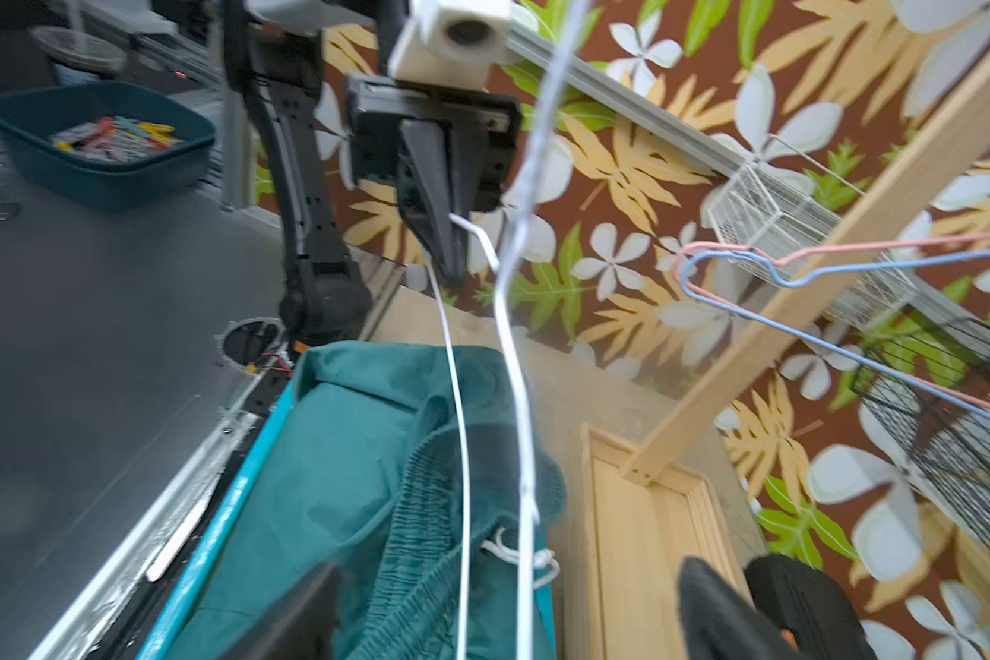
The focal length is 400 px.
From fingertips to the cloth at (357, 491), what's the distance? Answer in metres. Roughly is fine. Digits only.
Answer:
0.22
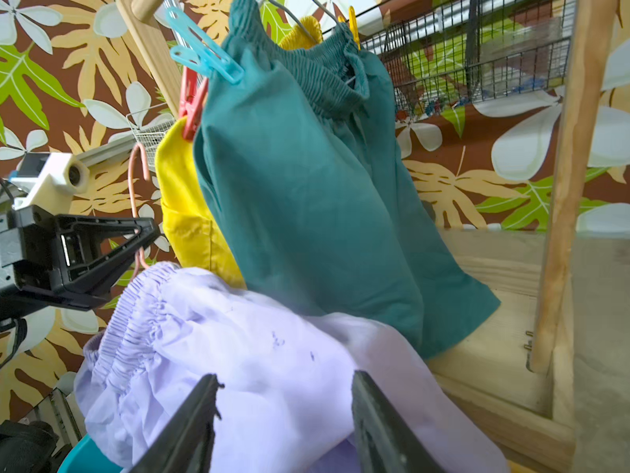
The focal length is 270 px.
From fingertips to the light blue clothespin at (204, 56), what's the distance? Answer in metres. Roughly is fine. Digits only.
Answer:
0.18
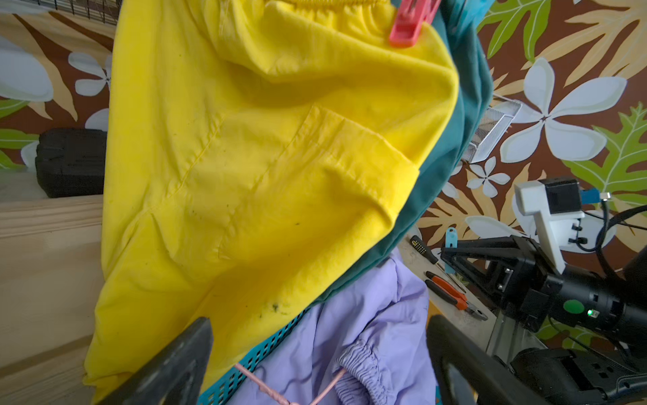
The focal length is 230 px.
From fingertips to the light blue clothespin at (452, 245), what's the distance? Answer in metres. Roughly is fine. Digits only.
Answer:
0.26
